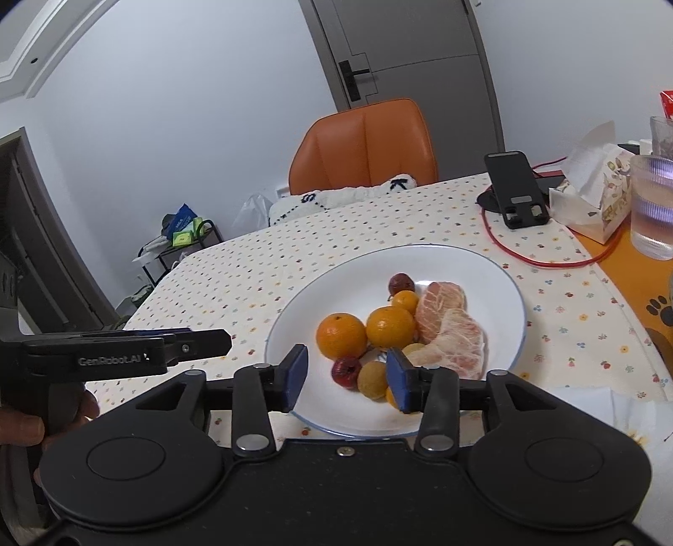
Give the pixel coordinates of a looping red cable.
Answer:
(547, 265)

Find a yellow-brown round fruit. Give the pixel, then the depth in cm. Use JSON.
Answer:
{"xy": [372, 379], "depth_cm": 20.9}

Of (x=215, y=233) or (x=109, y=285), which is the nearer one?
(x=215, y=233)

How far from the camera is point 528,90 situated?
1016mm

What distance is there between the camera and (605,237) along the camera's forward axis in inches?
10.32

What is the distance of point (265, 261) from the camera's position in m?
0.491

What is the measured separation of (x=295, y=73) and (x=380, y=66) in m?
0.467

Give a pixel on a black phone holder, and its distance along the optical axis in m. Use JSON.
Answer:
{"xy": [519, 193], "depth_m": 0.355}

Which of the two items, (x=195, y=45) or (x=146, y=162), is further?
(x=146, y=162)

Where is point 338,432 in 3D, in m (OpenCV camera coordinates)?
(-0.004, 0.090, 0.166)

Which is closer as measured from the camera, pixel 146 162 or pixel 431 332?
pixel 431 332

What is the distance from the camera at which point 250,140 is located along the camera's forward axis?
5.472 feet

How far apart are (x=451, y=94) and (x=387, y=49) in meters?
0.430

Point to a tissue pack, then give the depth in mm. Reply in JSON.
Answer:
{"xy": [593, 201], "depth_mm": 253}

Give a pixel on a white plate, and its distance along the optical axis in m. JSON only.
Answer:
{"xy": [496, 268], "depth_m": 0.242}

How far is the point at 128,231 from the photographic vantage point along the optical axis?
203.7 cm

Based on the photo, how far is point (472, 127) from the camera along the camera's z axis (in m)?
1.531

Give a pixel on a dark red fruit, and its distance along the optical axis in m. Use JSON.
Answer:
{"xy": [401, 283], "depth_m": 0.288}

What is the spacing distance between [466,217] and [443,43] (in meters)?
1.496

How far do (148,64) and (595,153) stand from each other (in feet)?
7.371

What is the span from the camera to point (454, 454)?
5.3 centimetres

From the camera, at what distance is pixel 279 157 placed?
172.6cm

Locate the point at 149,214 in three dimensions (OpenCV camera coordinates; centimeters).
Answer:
(-145.7, -46.3, 195.7)
